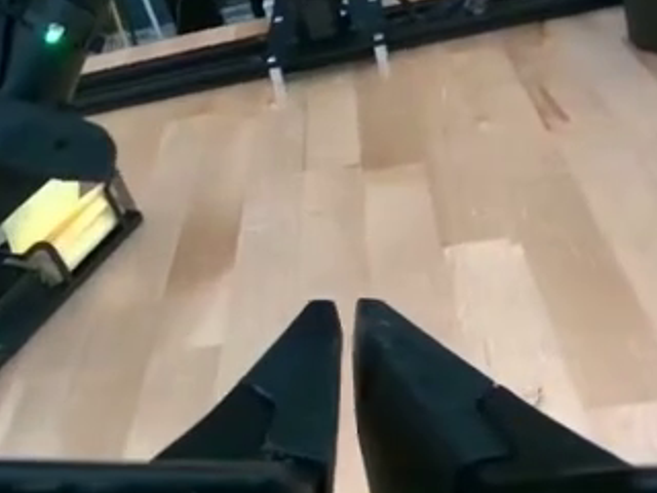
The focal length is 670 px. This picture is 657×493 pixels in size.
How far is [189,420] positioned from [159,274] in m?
0.14

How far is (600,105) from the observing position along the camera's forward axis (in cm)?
51.6

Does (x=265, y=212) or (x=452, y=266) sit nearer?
(x=452, y=266)

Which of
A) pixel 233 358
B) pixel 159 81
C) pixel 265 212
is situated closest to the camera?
pixel 233 358

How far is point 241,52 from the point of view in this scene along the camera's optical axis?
2.316 ft

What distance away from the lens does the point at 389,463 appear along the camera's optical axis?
82 millimetres

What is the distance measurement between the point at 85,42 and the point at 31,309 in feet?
0.64

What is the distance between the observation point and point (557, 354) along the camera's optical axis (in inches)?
13.86

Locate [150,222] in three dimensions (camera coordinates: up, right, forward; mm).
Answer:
(19, -142, 521)

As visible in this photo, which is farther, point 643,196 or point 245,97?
point 245,97

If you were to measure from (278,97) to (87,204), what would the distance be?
232 mm

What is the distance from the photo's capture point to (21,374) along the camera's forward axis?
41.8 cm

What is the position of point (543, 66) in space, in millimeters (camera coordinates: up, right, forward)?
(155, 183, 578)

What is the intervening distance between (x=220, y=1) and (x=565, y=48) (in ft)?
1.84

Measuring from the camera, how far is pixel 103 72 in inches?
29.34

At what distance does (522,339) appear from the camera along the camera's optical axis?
363 millimetres

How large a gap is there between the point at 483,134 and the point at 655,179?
12.9 cm

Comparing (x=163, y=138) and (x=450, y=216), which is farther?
(x=163, y=138)

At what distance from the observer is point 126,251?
0.50 m

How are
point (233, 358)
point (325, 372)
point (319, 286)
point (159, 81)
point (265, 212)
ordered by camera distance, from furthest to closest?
point (159, 81) > point (265, 212) > point (319, 286) > point (233, 358) > point (325, 372)

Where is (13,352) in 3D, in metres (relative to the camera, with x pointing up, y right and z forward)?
(-0.071, -0.211, 0.432)

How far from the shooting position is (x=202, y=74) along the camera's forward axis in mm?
690

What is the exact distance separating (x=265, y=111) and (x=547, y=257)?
31.7cm
